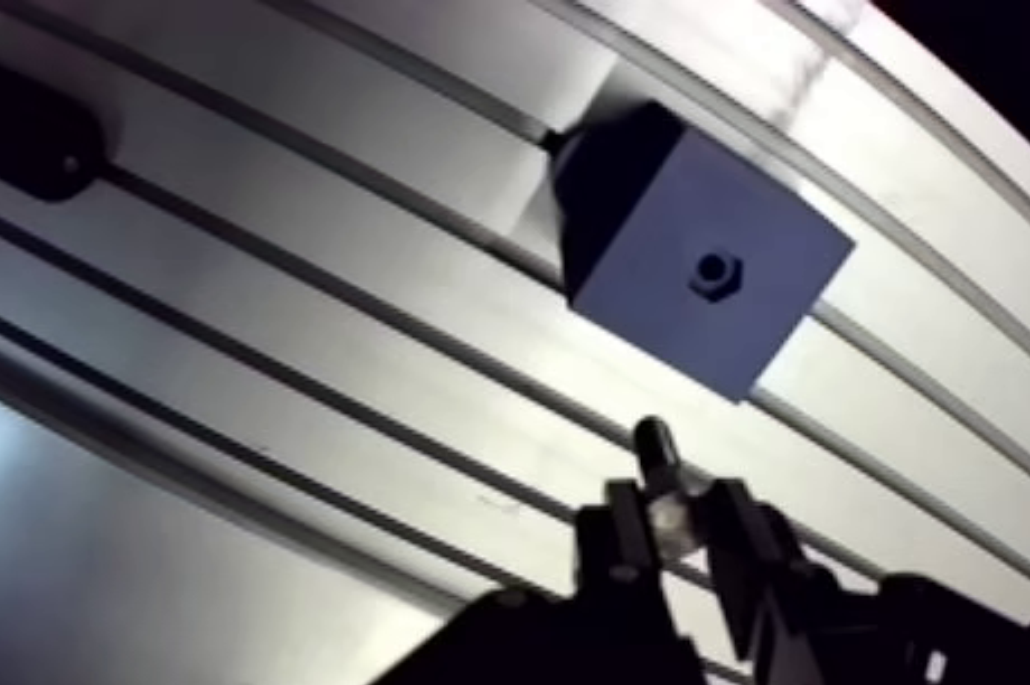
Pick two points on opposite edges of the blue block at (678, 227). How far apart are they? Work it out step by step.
Actual size ≈ 7.6 cm
Endpoints: (609, 332), (731, 149)
Size in pixels = √((731 - 609)² + (332 - 149)²) = 220 px
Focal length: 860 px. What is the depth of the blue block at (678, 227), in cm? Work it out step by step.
Depth = focal length × actual size / size in pixels = 860 × 7.6 / 220 = 29.7 cm
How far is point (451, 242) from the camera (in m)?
0.353
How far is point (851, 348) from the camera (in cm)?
37.5
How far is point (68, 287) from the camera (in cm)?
35.9
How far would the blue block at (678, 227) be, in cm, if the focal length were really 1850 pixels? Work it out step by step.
Depth = focal length × actual size / size in pixels = 1850 × 7.6 / 220 = 63.9 cm
